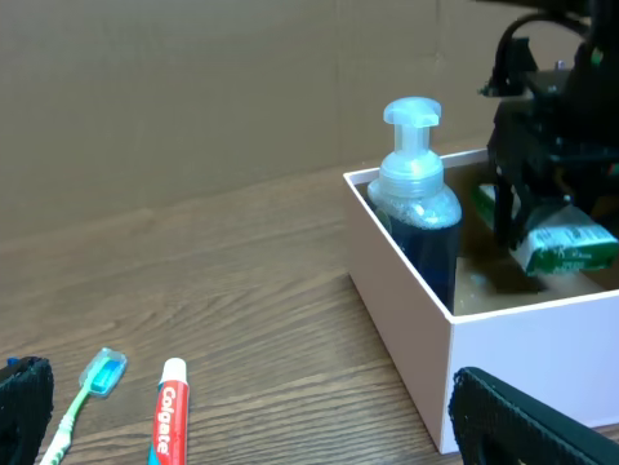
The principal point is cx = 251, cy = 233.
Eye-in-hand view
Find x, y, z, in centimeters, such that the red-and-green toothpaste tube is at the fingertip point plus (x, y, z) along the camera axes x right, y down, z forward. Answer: (-5.3, 9.1, 16.6)
